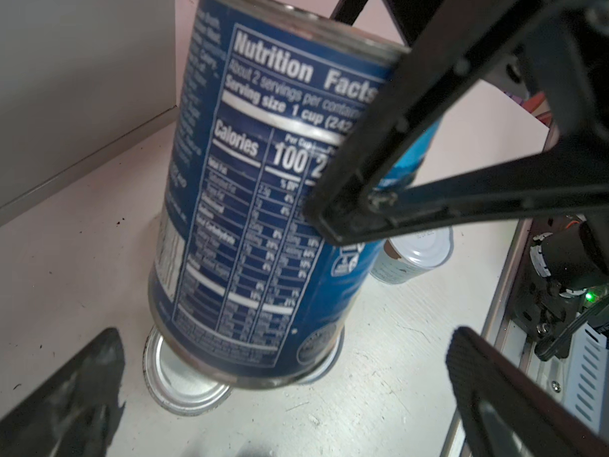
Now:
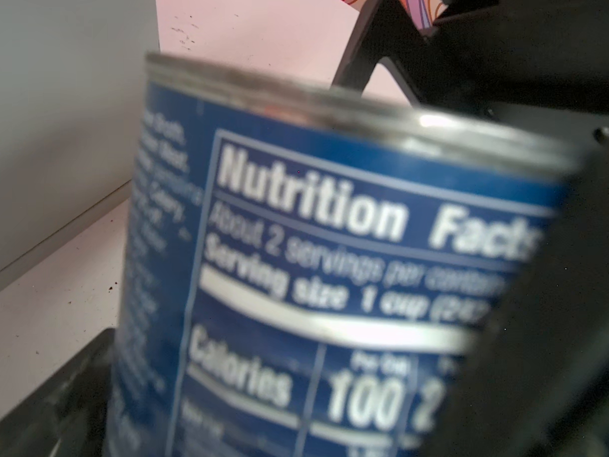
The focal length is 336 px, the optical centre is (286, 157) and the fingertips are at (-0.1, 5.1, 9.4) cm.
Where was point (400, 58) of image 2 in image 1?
out of view
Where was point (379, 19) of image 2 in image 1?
out of view
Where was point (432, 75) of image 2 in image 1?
[414, 9]
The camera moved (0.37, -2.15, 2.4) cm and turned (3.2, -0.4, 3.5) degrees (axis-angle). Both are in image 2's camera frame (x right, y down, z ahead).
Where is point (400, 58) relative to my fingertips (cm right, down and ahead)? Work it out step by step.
Same point in image 1: out of view, so can't triangulate
Estimated depth ≈ 11.5 cm
Right of the camera ≈ 3.9 cm
Down from the camera ≈ -3.2 cm
From the fingertips = (right, down, depth) - fingertips = (3.9, -3.2, 11.5) - (-0.1, 5.1, 9.4) = (4.0, -8.3, 2.1) cm
Would the fingertips close on that exact spot? no
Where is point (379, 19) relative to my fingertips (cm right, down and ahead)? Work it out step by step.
Same point in image 1: out of view, so can't triangulate
Estimated depth ≈ 11.0 cm
Right of the camera ≈ 3.0 cm
Down from the camera ≈ -4.2 cm
From the fingertips = (right, down, depth) - fingertips = (3.0, -4.2, 11.0) - (-0.1, 5.1, 9.4) = (3.1, -9.3, 1.6) cm
Would the fingertips close on that exact spot? no
